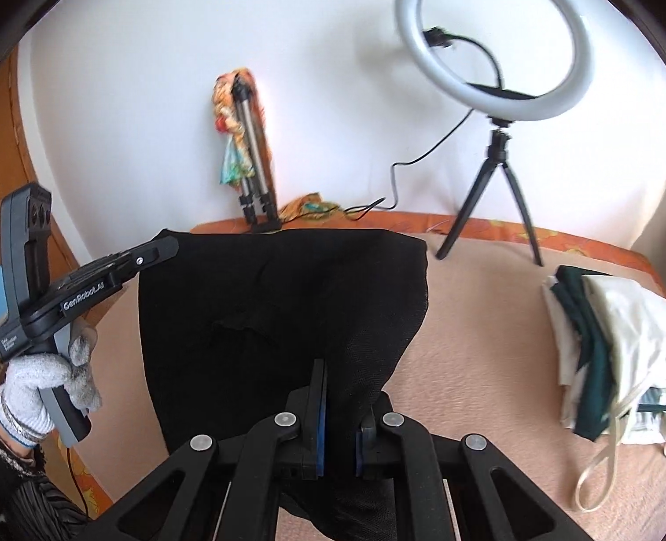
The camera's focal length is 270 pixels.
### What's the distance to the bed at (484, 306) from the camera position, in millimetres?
286 millimetres

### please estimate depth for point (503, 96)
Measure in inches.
9 inches

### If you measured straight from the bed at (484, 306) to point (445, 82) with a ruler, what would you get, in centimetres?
29 centimetres

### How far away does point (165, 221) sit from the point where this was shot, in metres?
0.73 metres

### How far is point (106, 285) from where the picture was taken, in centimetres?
12 centimetres

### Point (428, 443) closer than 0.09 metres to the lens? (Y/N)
Y

